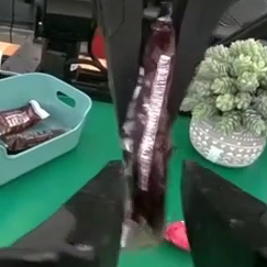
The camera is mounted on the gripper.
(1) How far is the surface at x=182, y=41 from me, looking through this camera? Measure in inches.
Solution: Close to 4.7 inches.
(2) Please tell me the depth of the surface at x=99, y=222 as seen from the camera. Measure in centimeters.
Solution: 6.6 centimeters from the camera.
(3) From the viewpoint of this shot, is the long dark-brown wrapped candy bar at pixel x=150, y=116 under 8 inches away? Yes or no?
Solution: Yes.
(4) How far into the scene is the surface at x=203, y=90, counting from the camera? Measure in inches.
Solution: 15.9 inches.
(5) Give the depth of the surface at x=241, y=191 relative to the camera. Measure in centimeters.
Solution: It's roughly 8.4 centimeters from the lens.
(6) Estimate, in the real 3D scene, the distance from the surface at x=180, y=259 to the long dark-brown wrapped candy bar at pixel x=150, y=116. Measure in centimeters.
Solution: The distance is about 22.7 centimeters.
